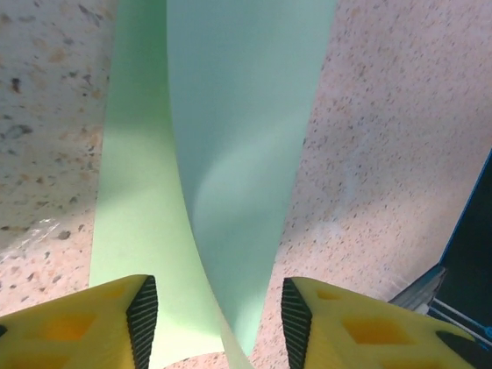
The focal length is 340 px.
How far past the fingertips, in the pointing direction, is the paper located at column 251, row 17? 2.6 inches
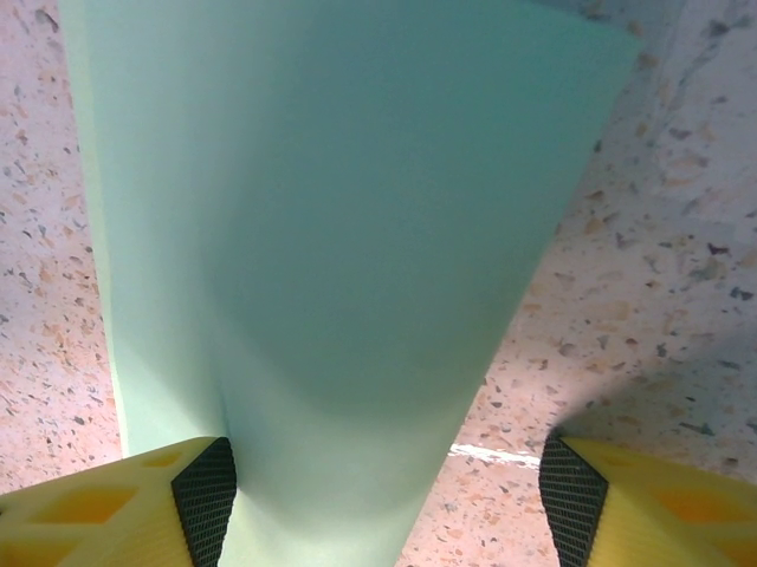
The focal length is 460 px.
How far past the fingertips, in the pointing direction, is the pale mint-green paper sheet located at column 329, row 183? 0.3 inches
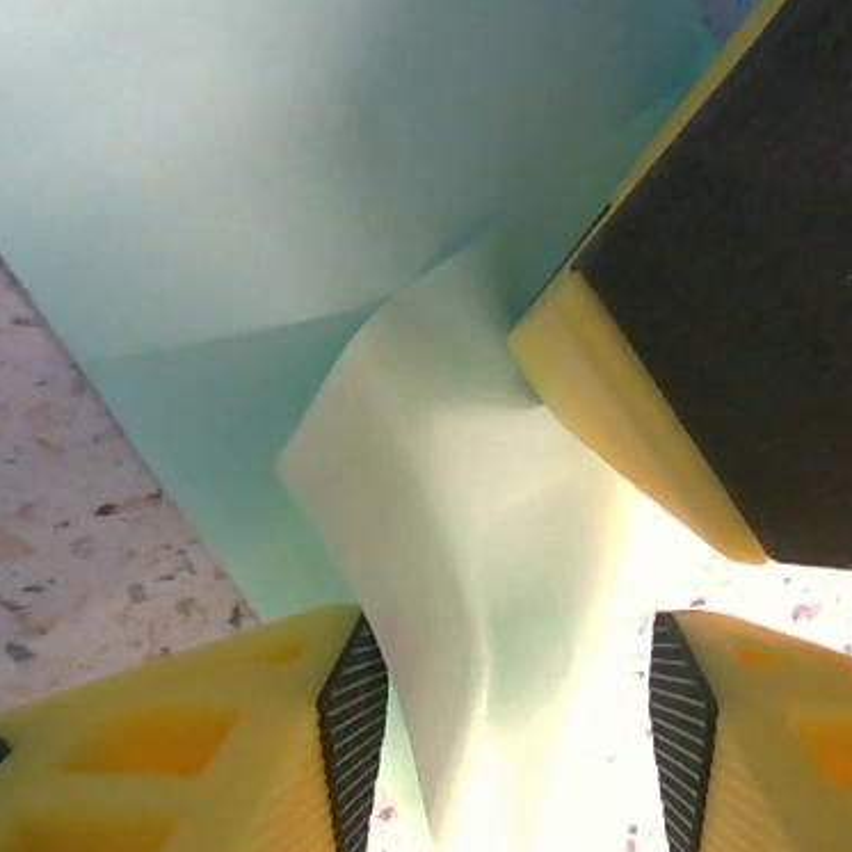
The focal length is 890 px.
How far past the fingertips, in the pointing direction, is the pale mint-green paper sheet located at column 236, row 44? 1.5 inches
